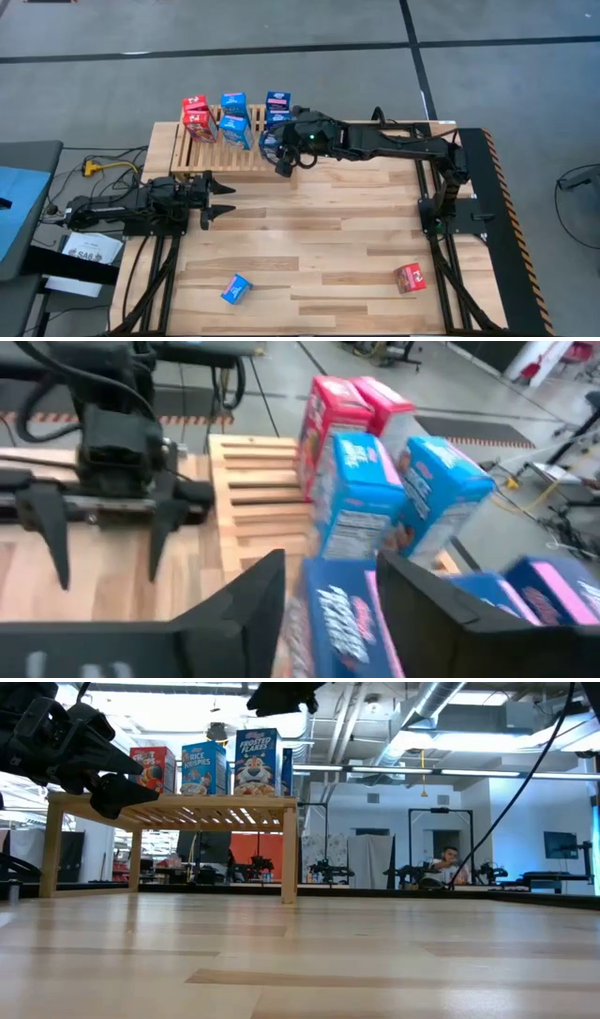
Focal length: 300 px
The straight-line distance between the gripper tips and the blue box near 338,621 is 3.3 cm.
